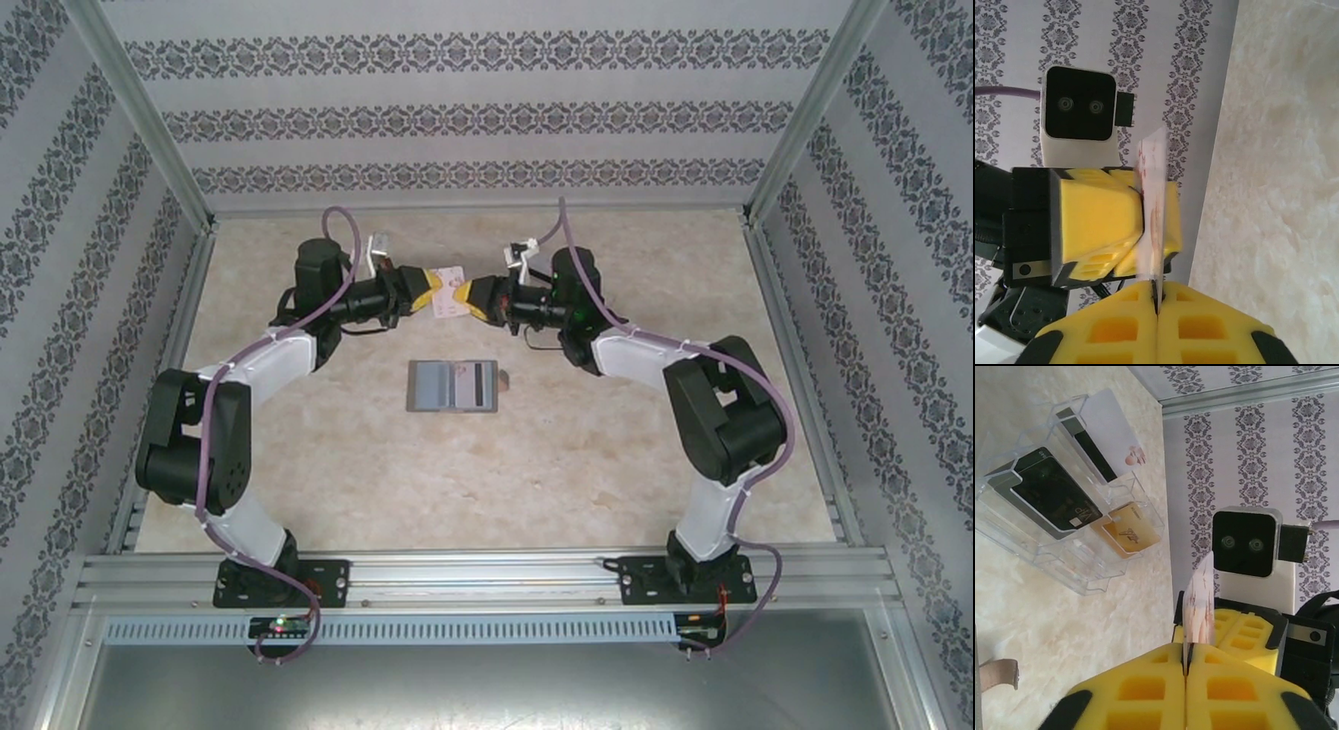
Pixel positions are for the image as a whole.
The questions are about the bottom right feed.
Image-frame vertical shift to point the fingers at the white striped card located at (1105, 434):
Up.
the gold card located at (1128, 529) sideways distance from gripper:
Left by 6.7 cm.
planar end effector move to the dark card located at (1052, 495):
Left by 11.6 cm / up by 0.2 cm.
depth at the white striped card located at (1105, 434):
26.5 cm.
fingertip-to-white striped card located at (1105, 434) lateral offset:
Left by 7.2 cm.
